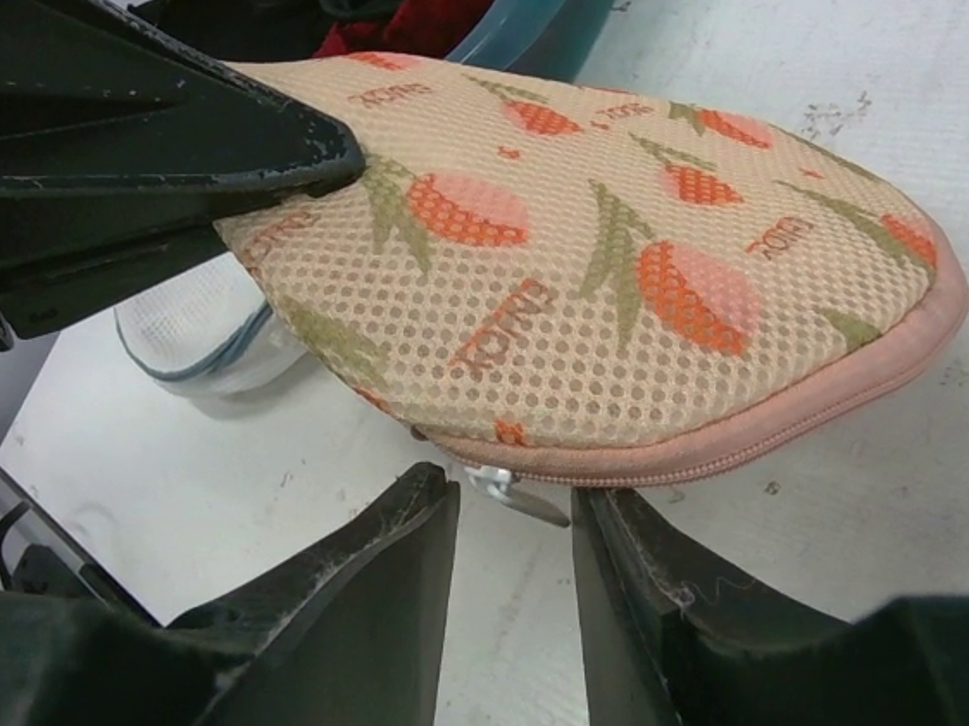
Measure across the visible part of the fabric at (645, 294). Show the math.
Real span ≈ 14.3 cm
Endpoints: (221, 223), (940, 344)
Span in the image = sqrt((940 - 221)^2 + (344 - 223)^2) = 729 px
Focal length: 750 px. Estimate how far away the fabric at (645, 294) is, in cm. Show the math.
Distance from the camera = focal length * real span / span in the image = 750 * 14.3 / 729 = 14.7 cm
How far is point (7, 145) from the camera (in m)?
0.13
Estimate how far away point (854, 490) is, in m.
0.26
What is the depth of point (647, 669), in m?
0.07
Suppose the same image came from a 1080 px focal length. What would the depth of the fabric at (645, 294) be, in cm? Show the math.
Distance from the camera = focal length * real span / span in the image = 1080 * 14.3 / 729 = 21.2 cm
